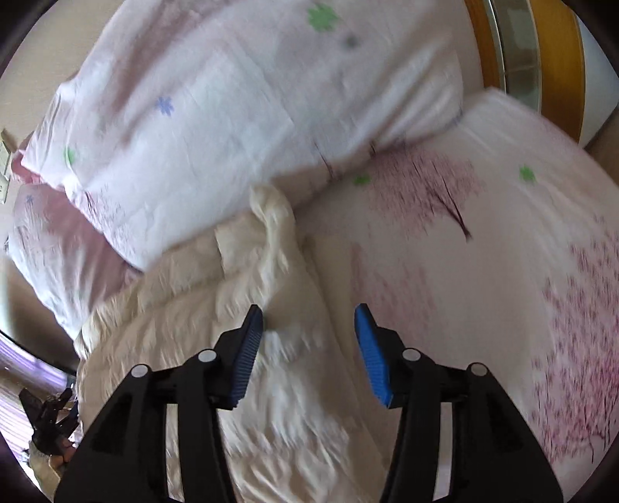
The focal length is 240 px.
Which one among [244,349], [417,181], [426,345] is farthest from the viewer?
[417,181]

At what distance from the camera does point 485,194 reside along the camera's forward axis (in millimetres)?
172

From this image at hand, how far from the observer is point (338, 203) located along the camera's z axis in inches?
9.08

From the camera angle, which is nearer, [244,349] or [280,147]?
[244,349]

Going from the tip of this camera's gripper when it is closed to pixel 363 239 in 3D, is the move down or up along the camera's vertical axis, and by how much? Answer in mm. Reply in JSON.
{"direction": "up", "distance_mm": 49}

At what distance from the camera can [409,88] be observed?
0.171 m

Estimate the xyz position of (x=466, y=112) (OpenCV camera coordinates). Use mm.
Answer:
(210, -190, 226)

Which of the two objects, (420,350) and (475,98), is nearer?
(420,350)

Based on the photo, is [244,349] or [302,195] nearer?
[244,349]

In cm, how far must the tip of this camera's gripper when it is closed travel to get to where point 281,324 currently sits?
1.8

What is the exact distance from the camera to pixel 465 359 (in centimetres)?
12.4

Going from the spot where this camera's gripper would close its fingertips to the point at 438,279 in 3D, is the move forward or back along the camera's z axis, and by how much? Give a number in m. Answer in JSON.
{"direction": "forward", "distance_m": 0.030}

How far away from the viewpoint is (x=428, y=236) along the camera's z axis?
0.178 metres

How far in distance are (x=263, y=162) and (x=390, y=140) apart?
0.440 ft

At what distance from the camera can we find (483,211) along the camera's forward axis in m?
0.167

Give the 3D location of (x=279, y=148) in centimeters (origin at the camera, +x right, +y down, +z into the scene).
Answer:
(-2.4, -8.3, 17.4)

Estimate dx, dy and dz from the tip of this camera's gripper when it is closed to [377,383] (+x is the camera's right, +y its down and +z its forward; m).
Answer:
(0.024, 0.011, -0.053)

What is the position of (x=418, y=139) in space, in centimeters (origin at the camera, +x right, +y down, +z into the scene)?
(12.3, -13.0, 22.9)

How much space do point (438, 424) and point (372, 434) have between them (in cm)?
10.7

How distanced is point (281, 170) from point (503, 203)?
0.200 metres

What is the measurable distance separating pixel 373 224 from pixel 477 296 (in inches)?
4.27

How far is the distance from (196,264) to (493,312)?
0.247 metres

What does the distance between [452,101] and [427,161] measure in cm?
9.9

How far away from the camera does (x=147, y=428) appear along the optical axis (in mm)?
44

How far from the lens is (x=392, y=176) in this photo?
0.223 m

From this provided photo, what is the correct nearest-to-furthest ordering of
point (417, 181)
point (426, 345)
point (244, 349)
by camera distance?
point (244, 349) → point (426, 345) → point (417, 181)

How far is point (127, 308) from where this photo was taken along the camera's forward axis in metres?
0.199
